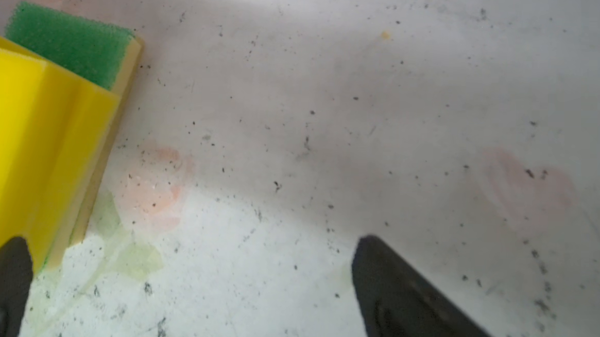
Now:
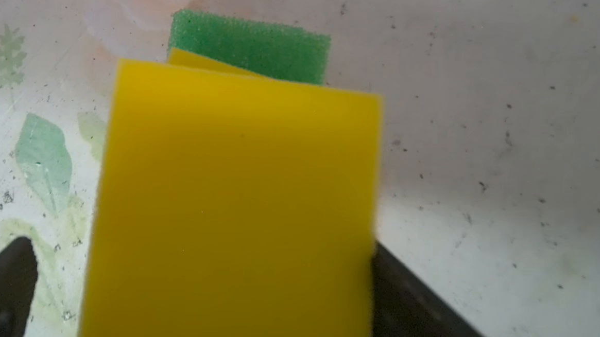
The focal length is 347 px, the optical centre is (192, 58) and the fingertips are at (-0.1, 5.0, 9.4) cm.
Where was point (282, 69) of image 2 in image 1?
[83, 56]
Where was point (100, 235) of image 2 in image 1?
out of view
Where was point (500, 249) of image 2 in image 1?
[284, 249]
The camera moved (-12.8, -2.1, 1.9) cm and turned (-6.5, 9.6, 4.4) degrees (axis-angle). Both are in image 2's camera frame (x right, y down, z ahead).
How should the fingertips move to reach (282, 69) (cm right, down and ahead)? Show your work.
Match in image 1: (83, 56)
Lens distortion: small
With the camera's turn undone = (83, 56) rotated by (6.5, -9.6, -4.4) degrees = (13, 26)
Shift in x = 13 - 282 = -269 px
Pixels from centre = 13 - 192 = -179 px
Depth = (focal length × move right - pixels from centre × move ahead) / shift = (347 × (-12.8) - (-179) × 1.9) / (-269) = (-4441.6 - (-340.1)) / (-269) = -4101.5 / (-269) = 15.2 cm
Right of the camera = (x - centre x) × depth / focal length = (282 - 192) × 15.2 / 347 = 3.9 cm
Down from the camera = (y - centre y) × depth / focal length = (69 - 58) × 15.2 / 347 = 0.5 cm
From the fingertips = (right, down, depth) - fingertips = (3.9, 0.5, 15.2) - (-0.1, 5.0, 9.4) = (4.0, -4.5, 5.8) cm
If I closed now, would that point be between the fingertips? no
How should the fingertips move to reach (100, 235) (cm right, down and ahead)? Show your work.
Match in image 1: out of view, so can't triangulate
Depth ≈ 9.0 cm
Right of the camera ≈ -2.4 cm
Down from the camera ≈ 4.3 cm
From the fingertips = (right, down, depth) - fingertips = (-2.4, 4.3, 9.0) - (-0.1, 5.0, 9.4) = (-2.3, -0.7, -0.4) cm
If I closed now, would that point be between the fingertips? maybe
